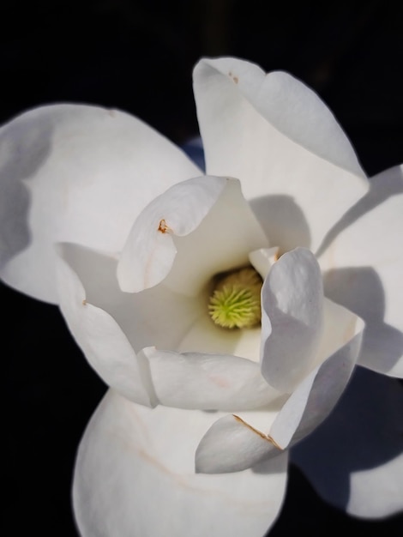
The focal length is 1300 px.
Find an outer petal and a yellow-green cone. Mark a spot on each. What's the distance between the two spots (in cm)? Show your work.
Outer petal: at (276, 148), depth ≈ 42.5 cm
Yellow-green cone: at (237, 300), depth ≈ 43.7 cm
Gap across the image ≈ 5.2 cm
Depth gap = 43.7 - 42.5 = 1.2 cm
Total distance = √(gap across the image² + depth gap²) = √(5.2² + 1.2²) = 5.3 cm
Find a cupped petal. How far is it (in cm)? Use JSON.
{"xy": [165, 478], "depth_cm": 43.3}
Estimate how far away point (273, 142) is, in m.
0.425
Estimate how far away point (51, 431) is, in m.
0.579
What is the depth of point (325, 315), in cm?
41.2
